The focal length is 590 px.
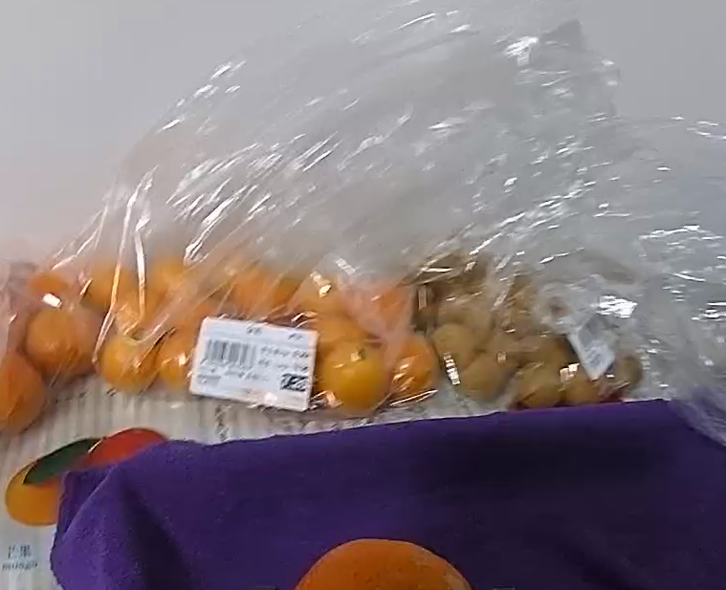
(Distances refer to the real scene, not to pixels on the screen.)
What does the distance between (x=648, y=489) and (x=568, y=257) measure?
0.406 ft

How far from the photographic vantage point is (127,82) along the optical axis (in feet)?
0.943

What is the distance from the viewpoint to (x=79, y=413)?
26.5 cm

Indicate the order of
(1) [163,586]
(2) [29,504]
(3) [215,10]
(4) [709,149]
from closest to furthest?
(1) [163,586] < (2) [29,504] < (4) [709,149] < (3) [215,10]

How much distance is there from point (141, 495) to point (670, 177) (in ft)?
0.928

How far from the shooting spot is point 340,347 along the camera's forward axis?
272 millimetres

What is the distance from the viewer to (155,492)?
0.198 m

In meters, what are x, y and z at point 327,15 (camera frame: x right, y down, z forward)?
(-0.020, -0.156, 0.299)

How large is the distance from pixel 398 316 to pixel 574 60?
191 mm

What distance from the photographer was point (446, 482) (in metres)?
0.235

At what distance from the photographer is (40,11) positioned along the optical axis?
250mm

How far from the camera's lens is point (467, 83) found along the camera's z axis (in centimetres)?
30.0

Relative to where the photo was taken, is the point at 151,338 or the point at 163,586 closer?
the point at 163,586

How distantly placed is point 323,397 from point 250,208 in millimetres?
99

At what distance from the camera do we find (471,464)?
23.7cm

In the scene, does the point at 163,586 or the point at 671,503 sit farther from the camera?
the point at 671,503

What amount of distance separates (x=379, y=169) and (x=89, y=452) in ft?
0.645

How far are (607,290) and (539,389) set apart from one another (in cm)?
6.3

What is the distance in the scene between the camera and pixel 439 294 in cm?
31.0

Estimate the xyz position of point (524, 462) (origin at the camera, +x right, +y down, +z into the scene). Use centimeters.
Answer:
(7.1, 7.1, 24.3)

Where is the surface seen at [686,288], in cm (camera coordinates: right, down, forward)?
(17.5, -1.3, 28.9)

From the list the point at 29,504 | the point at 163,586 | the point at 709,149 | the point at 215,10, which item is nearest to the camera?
the point at 163,586
